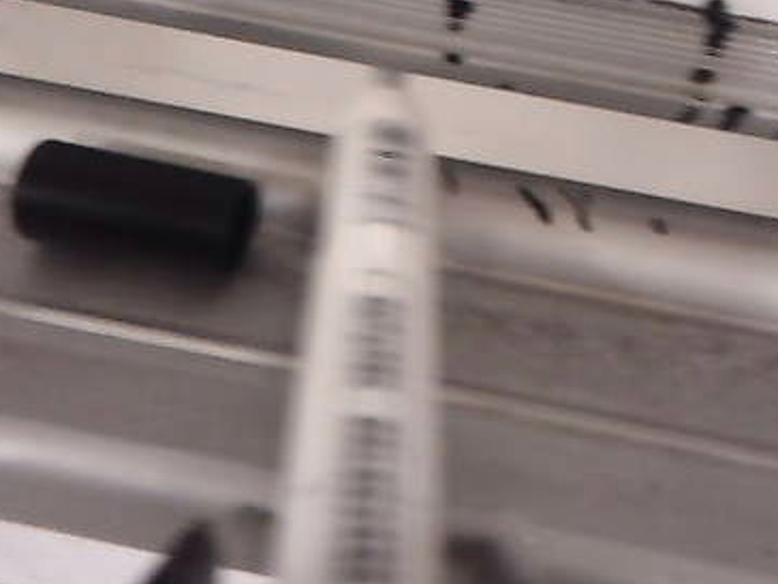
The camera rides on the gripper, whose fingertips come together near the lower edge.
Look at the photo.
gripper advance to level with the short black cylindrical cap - 5 cm
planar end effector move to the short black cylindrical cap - 4 cm left, then 1 cm up
